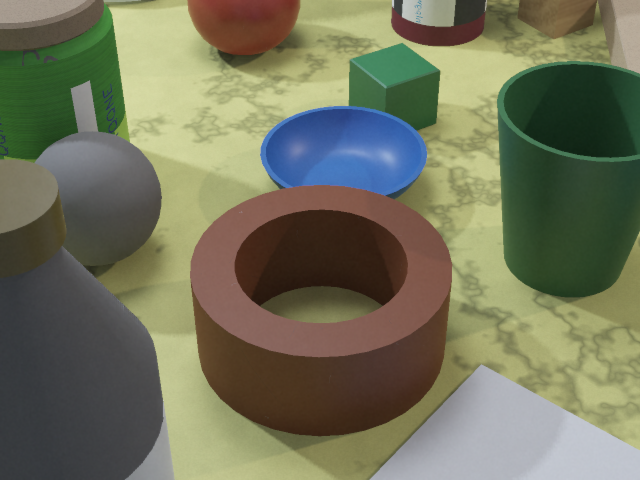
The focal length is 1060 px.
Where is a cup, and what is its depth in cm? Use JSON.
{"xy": [565, 194], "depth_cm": 46.8}
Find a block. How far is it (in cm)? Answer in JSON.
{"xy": [396, 85], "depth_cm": 59.8}
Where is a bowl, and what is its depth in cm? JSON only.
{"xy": [344, 150], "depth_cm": 60.4}
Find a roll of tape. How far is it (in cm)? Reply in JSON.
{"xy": [321, 358], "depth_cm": 41.9}
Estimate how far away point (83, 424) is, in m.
0.267
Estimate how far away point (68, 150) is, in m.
0.499
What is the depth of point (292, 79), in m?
0.675
